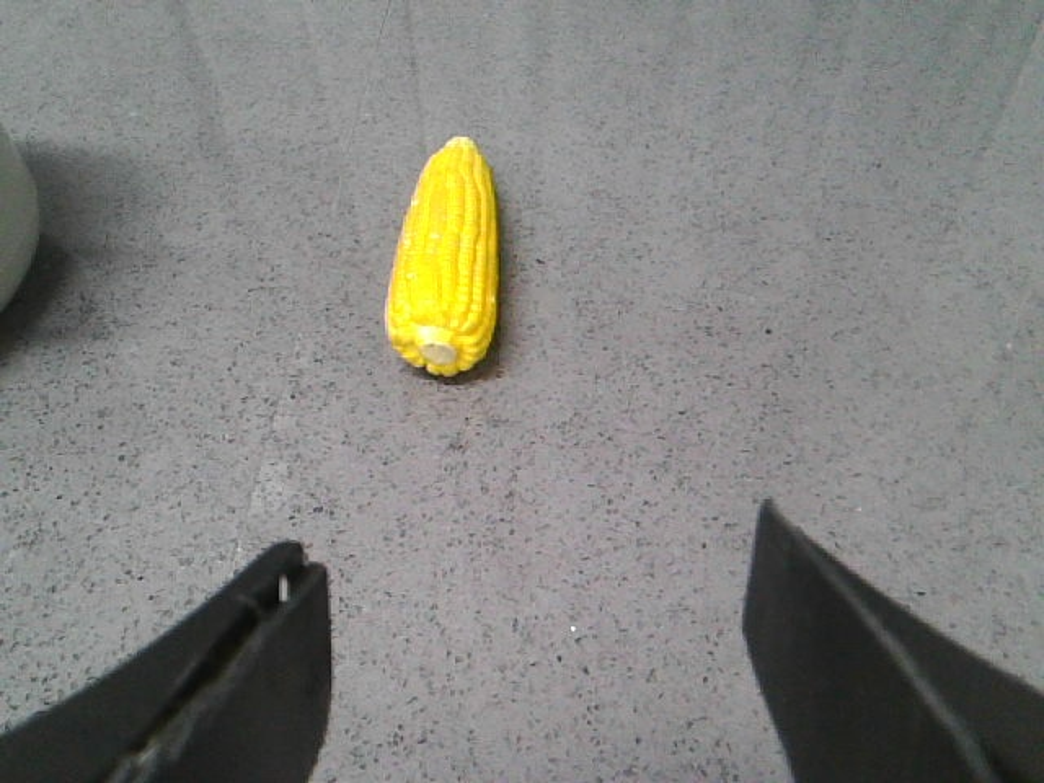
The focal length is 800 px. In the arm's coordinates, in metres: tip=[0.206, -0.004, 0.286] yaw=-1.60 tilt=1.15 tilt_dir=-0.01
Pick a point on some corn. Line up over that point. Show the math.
Corn: at (441, 309)
Going straight down, the gripper lands: below the image
Offset right in the image ≈ -0.043 m
Offset up in the image ≈ 0.214 m
Image right, in the arm's axes = (cos(yaw), sin(yaw)) = (cos(-1.60), sin(-1.60)) = (-0.029, -1.000)
Image up, in the arm's axes = (-sin(yaw), cos(yaw)) = (1.000, -0.029)
Move = offset right × image right + offset up × image up = -0.043 × (-0.029, -1.000) + 0.214 × (1.000, -0.029) = (0.215, 0.037) m
New position = tip + move = (0.206, -0.004) + (0.215, 0.037) = (0.421, 0.033) m
Length of the move = √(0.215² + 0.037²) = 0.218 m
Lined up already (within 0.02 m)? 0.218 ≥ 0.02, so no
